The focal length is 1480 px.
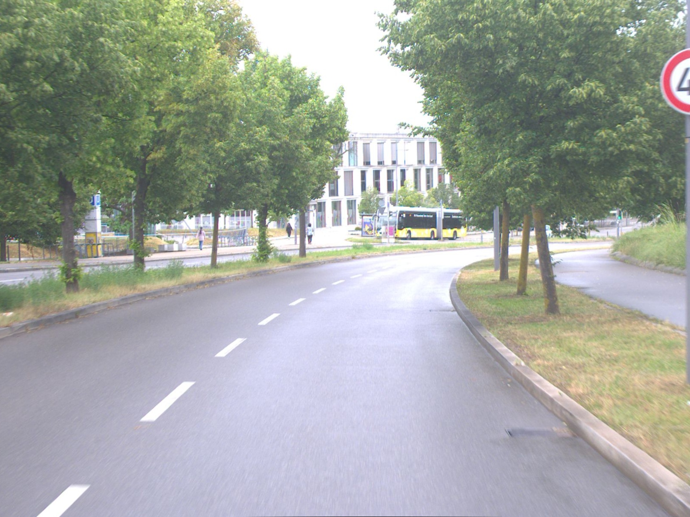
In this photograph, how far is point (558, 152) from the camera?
2209 cm

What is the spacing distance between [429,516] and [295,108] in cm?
4161

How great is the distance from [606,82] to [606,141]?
2.79 ft

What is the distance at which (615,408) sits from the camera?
11.9 m

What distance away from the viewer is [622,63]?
2110 cm

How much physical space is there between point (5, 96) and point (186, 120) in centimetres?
1512

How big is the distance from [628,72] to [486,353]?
5079 mm

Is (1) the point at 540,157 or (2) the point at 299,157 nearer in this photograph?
(1) the point at 540,157

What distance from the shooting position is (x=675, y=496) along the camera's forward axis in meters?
8.06

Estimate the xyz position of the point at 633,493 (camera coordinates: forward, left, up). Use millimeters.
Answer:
(8758, -1713, -1386)

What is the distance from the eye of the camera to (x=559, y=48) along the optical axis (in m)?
21.4

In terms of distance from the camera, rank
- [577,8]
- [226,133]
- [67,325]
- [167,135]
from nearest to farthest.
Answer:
1. [577,8]
2. [67,325]
3. [167,135]
4. [226,133]

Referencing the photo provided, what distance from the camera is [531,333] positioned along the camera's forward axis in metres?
21.0

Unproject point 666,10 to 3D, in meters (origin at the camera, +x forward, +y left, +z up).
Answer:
(23.82, -5.19, 3.99)

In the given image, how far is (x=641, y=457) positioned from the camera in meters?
9.33

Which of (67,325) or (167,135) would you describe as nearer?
(67,325)

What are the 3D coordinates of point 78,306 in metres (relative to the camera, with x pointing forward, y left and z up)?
(25.66, 4.61, -0.83)

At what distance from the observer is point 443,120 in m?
37.2

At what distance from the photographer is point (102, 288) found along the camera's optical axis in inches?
1234

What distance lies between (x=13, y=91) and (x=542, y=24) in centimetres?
763

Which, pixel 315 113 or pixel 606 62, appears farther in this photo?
pixel 315 113

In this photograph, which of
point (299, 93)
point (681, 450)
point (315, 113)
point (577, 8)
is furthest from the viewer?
point (299, 93)

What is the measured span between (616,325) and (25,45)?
31.6 feet
